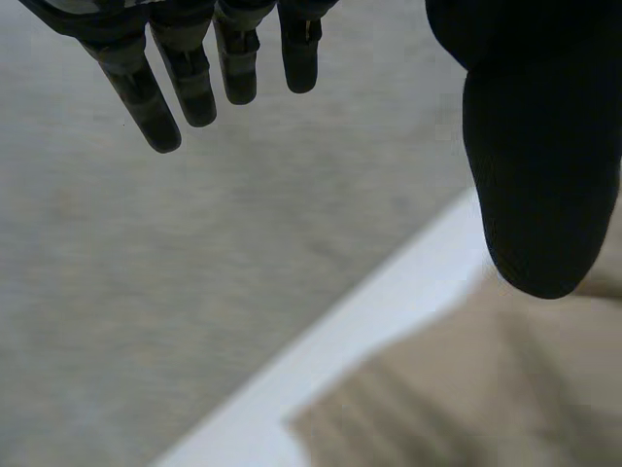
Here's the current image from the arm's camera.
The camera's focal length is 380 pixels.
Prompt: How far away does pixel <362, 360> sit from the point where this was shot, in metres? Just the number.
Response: 0.477

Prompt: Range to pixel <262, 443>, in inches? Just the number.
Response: 18.5

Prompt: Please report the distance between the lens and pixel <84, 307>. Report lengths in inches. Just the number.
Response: 23.1

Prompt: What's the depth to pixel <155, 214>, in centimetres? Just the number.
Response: 61.7

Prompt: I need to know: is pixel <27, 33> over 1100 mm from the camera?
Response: No

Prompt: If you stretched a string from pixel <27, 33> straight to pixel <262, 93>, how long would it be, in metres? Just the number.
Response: 0.358

